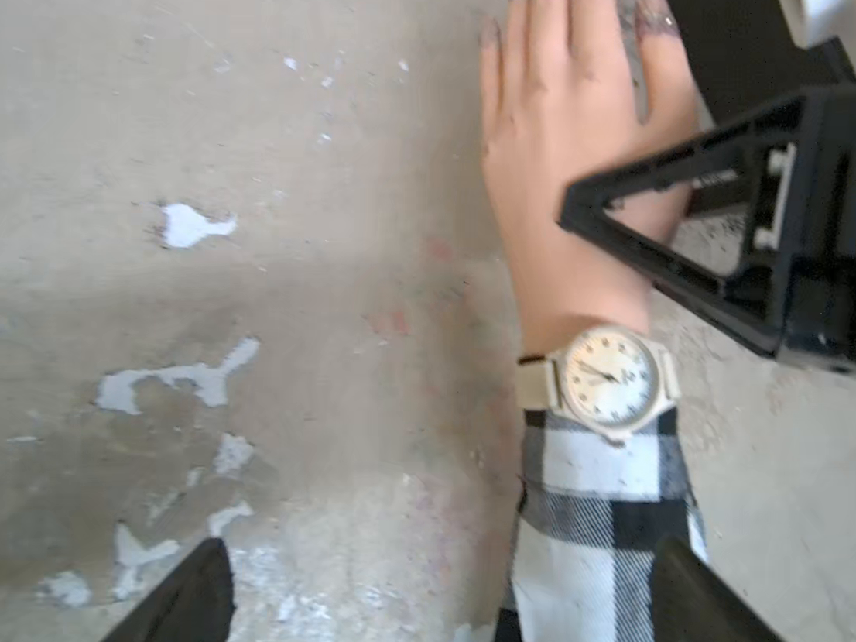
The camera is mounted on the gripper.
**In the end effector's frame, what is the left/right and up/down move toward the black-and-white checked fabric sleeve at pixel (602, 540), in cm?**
5.0 cm right / 5.8 cm down

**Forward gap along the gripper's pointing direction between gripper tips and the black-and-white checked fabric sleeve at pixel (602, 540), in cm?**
5.0 cm

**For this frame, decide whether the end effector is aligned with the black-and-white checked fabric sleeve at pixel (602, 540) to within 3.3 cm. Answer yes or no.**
no

